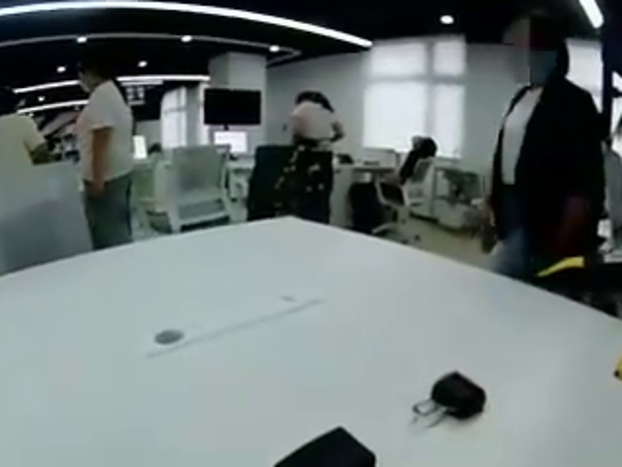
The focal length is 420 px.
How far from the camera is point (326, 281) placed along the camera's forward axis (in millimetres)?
776

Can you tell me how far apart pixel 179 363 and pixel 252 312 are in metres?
0.173

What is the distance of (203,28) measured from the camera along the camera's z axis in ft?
16.431

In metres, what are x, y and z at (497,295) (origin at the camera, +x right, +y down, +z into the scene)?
(0.359, 0.105, 0.737)

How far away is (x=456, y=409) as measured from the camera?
0.384 meters

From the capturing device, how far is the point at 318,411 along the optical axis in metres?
0.395

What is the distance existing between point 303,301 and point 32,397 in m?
0.441

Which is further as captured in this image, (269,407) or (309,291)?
(309,291)

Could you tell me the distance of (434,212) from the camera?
4.489 metres

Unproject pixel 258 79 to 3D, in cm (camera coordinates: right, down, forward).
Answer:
(-77.0, -241.3, 610.0)

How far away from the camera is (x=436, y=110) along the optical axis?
4569mm

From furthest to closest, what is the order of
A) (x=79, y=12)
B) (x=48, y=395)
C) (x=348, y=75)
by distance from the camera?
(x=348, y=75) > (x=79, y=12) > (x=48, y=395)

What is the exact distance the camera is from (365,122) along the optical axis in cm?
531.9

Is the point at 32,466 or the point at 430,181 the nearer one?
the point at 32,466

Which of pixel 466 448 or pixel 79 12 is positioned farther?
pixel 79 12

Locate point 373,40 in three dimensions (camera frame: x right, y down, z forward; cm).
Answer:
(84.1, -259.4, 506.0)

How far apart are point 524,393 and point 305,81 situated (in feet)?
20.086

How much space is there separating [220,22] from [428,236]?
3851 millimetres

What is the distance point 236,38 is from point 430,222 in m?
3.603

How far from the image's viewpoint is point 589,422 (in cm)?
36.3

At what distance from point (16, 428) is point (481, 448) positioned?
48.1 cm

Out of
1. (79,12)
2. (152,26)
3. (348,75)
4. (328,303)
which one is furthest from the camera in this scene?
(348,75)

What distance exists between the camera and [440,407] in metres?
0.401
